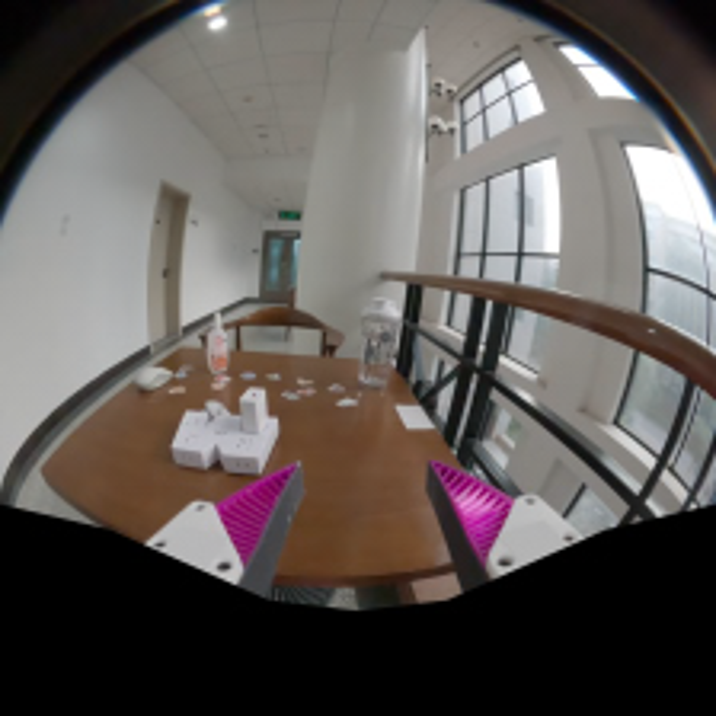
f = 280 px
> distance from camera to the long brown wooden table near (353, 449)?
0.42m.
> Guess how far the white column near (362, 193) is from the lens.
1.50m.
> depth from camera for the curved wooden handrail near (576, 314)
0.32m.
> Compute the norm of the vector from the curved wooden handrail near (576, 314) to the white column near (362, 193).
1.53m.
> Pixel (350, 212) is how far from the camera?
1.53m.
